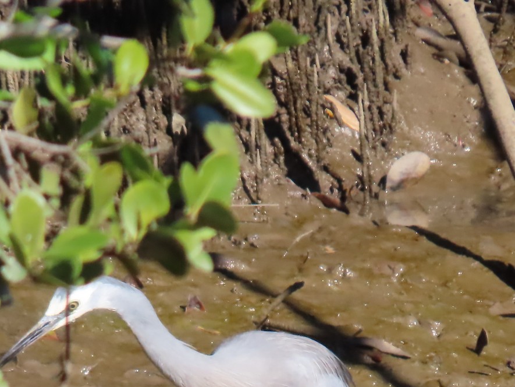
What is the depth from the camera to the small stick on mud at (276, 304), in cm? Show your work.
Edges: (302, 280), (256, 328)
Real size across the line of sight ≈ 8.2 cm
Size in the image = √((302 − 256)² + (328 − 280)²) = 66 px
Focal length ≈ 15840 px
Distance from the camera = focal length × real size ÷ size in the image = 15840 × 8.2 ÷ 66 = 1968.0 cm
